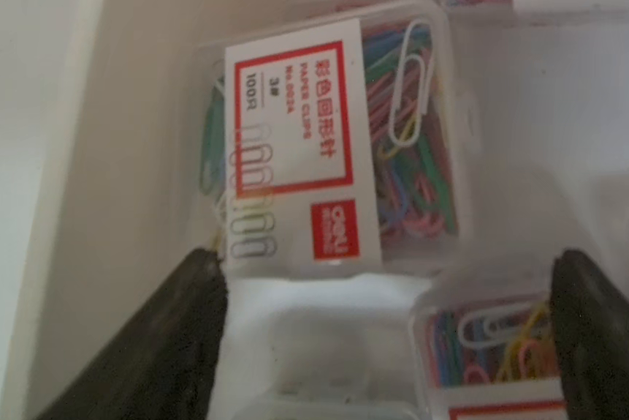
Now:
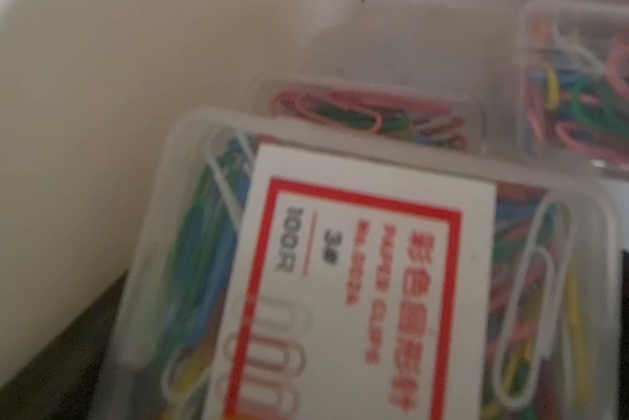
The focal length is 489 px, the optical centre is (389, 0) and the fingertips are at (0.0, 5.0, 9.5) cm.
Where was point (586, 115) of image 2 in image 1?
out of view
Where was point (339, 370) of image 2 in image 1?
[291, 149]
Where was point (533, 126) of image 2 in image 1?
out of view
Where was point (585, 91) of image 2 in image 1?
out of view
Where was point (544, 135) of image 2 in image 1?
out of view
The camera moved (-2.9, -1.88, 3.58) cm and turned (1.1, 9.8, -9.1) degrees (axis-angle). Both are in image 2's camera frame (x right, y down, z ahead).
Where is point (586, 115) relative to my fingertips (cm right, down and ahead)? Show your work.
Match in image 1: out of view, so can't triangulate
Estimated depth ≈ 7.8 cm
Right of the camera = (x - centre x) × depth / focal length = (586 - 389) × 7.8 / 489 = 3.1 cm
Down from the camera = (y - centre y) × depth / focal length = (115 - 0) × 7.8 / 489 = 1.8 cm
From the fingertips = (right, down, depth) - fingertips = (3.1, 1.8, 7.8) - (0.0, 5.0, 9.5) = (3.1, -3.2, -1.7) cm
Is that point where the fingertips would close? no
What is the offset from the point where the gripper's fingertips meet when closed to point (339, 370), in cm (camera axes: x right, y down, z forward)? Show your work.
Match in image 1: (291, 149)
Lens distortion: small
Without the rotation = (291, 149) rotated by (-1.1, -9.8, 9.1) degrees = (174, 143)
Shift in y = 143 - 370 = -227 px
Pixels from centre = 143 - 0 = 143 px
Depth = (focal length × move down - pixels from centre × move ahead) / shift = (489 × (-1.88) - 143 × 3.58) / (-227) = (-919.32 - 511.94) / (-227) = -1431.26 / (-227) = 6.3 cm
Right of the camera ≈ -0.6 cm
Down from the camera ≈ 4.5 cm
From the fingertips = (right, down, depth) - fingertips = (-0.6, 4.5, 6.3) - (0.0, 5.0, 9.5) = (-0.6, -0.5, -3.2) cm
Is that point where the fingertips would close? no
